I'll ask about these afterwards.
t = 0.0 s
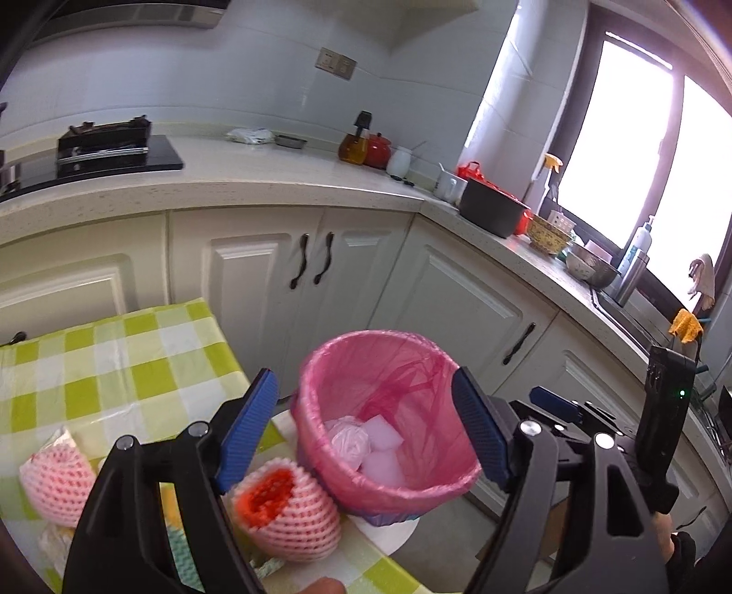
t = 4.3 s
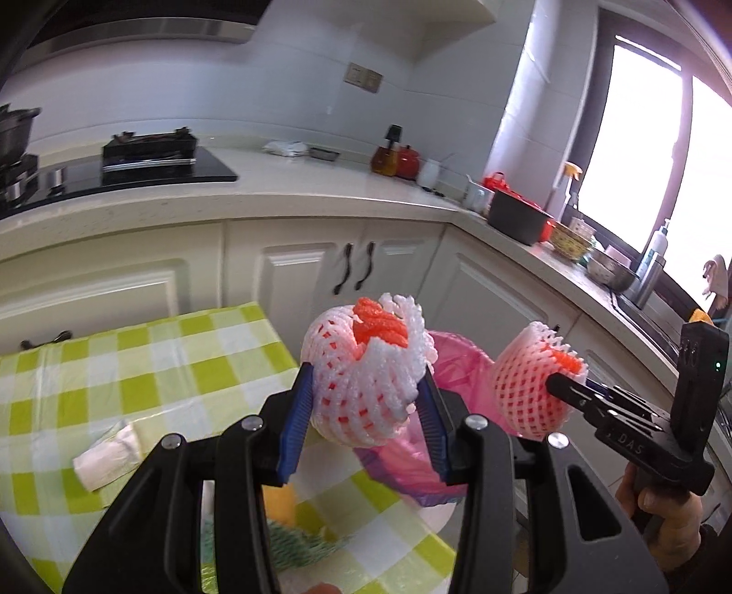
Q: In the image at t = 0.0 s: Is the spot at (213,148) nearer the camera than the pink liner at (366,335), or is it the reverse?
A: the pink liner at (366,335)
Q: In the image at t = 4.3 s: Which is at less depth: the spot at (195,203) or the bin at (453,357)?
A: the spot at (195,203)
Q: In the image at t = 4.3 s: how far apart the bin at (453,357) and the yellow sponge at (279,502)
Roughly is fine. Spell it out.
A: three hundred thirty-eight millimetres
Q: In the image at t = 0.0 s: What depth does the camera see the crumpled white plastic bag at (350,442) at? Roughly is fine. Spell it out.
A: three hundred fifty-three millimetres
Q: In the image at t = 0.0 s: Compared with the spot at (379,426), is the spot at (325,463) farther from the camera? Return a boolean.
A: false
